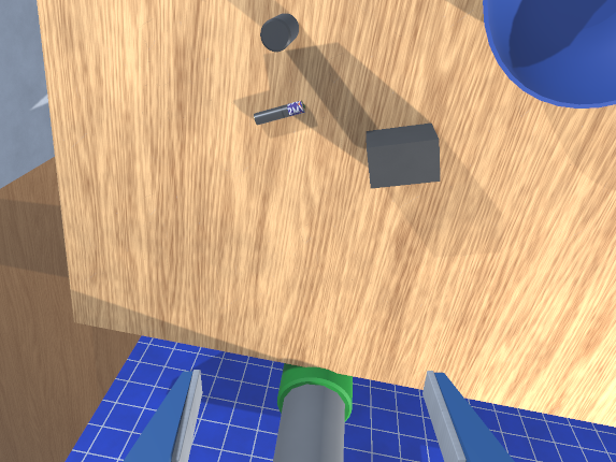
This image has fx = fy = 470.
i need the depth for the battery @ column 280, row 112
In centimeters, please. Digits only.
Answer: 40.9
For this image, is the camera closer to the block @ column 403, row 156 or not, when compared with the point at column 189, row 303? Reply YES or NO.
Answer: YES
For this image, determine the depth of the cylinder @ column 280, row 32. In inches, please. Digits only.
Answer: 13.4
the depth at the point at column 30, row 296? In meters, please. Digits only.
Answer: 1.431
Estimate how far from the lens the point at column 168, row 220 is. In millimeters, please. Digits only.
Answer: 483
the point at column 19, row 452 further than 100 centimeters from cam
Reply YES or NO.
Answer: YES
